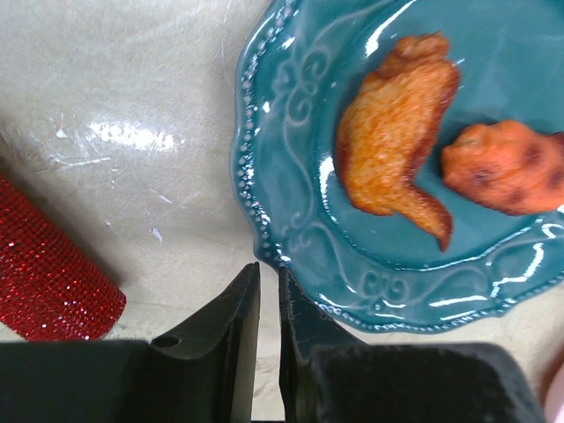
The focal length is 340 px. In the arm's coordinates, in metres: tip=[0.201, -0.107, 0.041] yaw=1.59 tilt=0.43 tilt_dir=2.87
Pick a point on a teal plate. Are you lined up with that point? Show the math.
Teal plate: pixel (300, 132)
Where the gripper would land: (265, 253)
Offset right in the image: about 0.017 m
Offset up in the image: about 0.053 m
Image right, in the arm's axes = (cos(yaw), sin(yaw)) = (cos(1.59), sin(1.59)) = (-0.019, 1.000)
Image up, in the arm's axes = (-sin(yaw), cos(yaw)) = (-1.000, -0.019)
Move = offset right * image right + offset up * image up = 0.017 * (-0.019, 1.000) + 0.053 * (-1.000, -0.019) = (-0.053, 0.016) m
Goal = tip + move = (0.201, -0.107) + (-0.053, 0.016) = (0.148, -0.091) m
Distance to move = sqrt((-0.053)^2 + 0.016^2) = 0.055 m
Lined up (within 0.02 m)? 0.055 >= 0.02, so no
